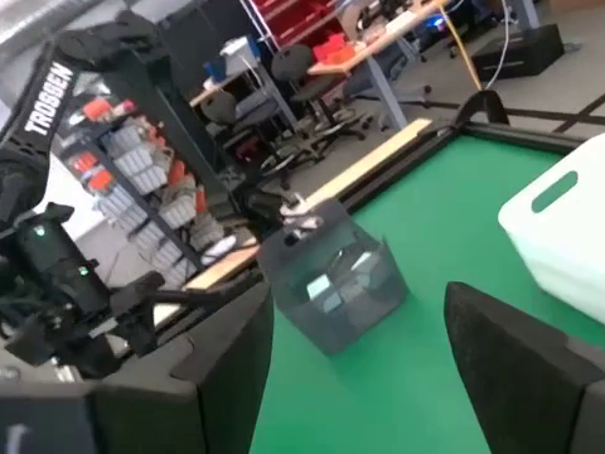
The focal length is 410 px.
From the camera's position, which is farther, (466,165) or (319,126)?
(319,126)

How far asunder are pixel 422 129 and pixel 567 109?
1.889m

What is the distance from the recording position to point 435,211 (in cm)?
55.5

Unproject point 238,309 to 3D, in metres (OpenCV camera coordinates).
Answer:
(-0.013, 0.017, 0.086)

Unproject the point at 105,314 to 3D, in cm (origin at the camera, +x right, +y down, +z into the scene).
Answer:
(-21.2, 9.4, 44.5)

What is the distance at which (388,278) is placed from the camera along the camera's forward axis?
42.9 centimetres

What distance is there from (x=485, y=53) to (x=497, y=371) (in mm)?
3348

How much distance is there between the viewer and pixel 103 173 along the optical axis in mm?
2478

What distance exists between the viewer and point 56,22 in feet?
13.536

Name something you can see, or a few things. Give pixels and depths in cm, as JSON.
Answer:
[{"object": "dark bin", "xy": [335, 290], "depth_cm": 41.4}]

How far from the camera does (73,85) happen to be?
48.1 centimetres

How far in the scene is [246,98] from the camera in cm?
397.1

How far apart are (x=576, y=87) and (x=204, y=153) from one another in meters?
2.454

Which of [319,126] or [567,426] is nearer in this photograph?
[567,426]

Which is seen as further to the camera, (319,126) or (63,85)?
(319,126)

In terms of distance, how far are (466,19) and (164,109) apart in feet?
13.910

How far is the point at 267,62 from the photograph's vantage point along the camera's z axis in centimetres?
399.3

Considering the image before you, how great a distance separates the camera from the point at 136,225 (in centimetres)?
266.8
